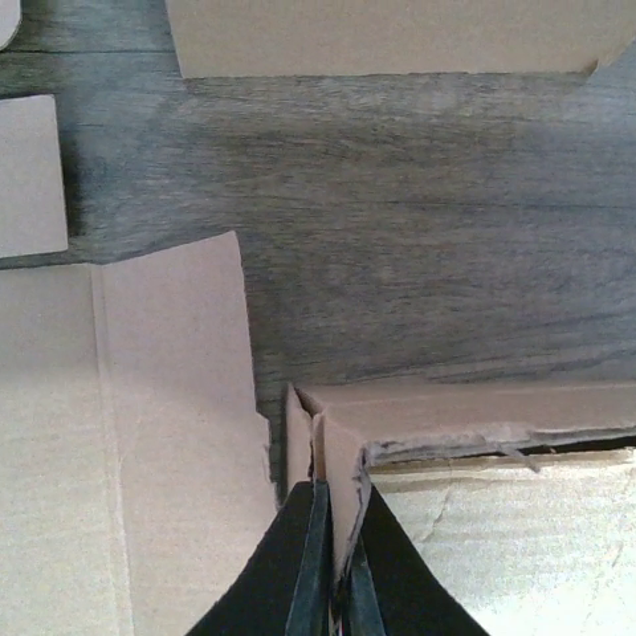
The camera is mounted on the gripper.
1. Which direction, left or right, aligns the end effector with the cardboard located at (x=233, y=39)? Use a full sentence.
In the photo, the cardboard located at (x=233, y=39) is found to the left of the gripper.
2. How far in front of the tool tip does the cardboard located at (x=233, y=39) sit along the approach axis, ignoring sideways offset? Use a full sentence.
Projected onto the approach axis, the distance from the fingertips to the cardboard located at (x=233, y=39) comes to 5.4 inches.
